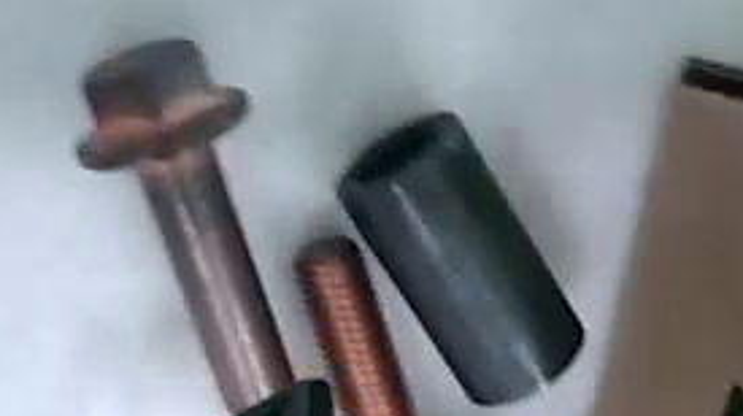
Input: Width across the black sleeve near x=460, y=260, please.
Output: 1.7 cm
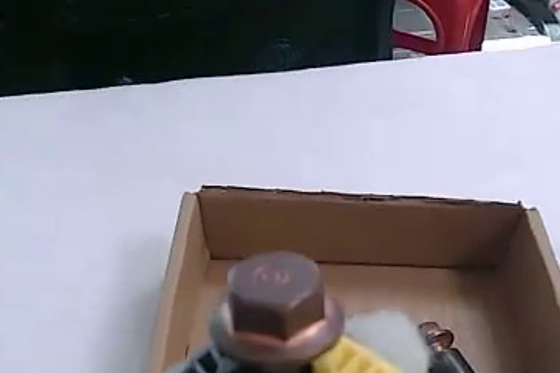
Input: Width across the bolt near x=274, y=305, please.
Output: 1.6 cm
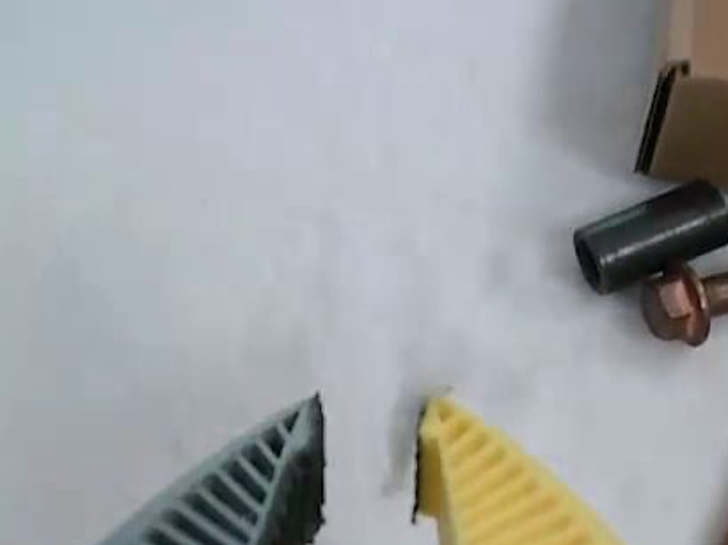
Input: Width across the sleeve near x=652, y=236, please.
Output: 1.8 cm
